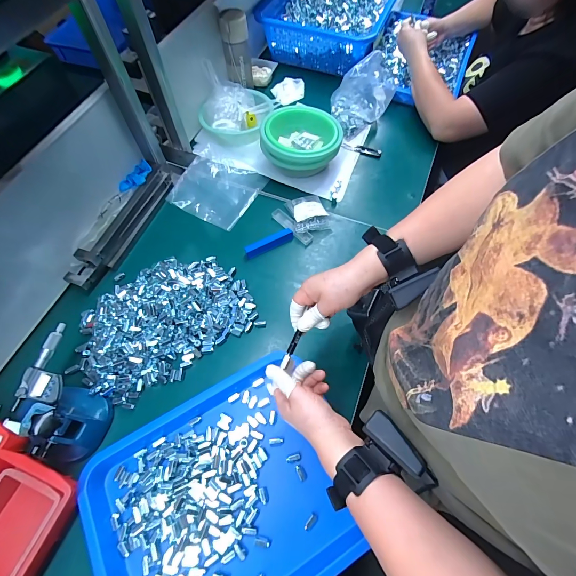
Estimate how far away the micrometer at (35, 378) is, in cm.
47.4
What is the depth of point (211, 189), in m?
0.732
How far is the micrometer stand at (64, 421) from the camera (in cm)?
47.4
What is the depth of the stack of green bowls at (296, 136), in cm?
75.6
